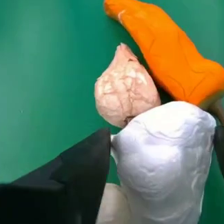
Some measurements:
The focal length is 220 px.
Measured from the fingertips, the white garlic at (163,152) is 1.9 centimetres away.
